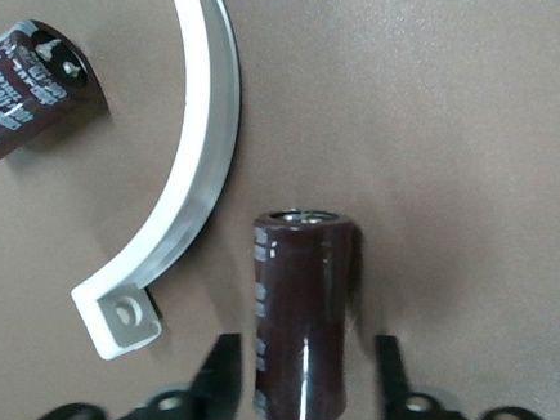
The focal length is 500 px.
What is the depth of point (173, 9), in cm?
17.0
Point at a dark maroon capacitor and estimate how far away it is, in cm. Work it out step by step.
Pixel: (303, 246)
Endpoints: (256, 318), (345, 322)
Size in the image = √((345 - 256)² + (322 - 318)²) = 89 px
Actual size ≈ 2.6 cm
Depth = focal length · actual size / size in the image = 500 · 2.6 / 89 = 14.6 cm
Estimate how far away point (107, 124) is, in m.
0.18
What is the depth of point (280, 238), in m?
0.14
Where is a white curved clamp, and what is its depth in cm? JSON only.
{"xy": [111, 300], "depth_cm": 16.3}
